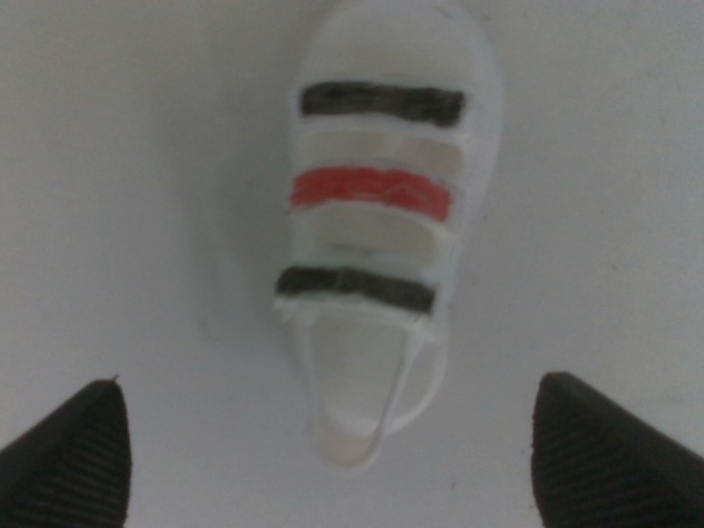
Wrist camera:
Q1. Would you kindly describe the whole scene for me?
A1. A small white object shaped like a shoe or sandal lies on a plain, pale surface. It has two black bands with a red band between them. Two dark, blurry gripper tips show at the lower left and lower right corners.

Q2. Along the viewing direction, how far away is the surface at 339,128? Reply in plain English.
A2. Approximately 0.163 m.

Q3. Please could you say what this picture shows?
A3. The picture shows a white, shoe-like object with black and red stripes on a pale surface, with dark gripper tips at the lower corners.

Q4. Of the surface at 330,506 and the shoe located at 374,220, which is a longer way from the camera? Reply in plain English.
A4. The farther one is the surface at 330,506.

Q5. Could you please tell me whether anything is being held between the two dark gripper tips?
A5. No, the gripper is open and isn't holding anything.

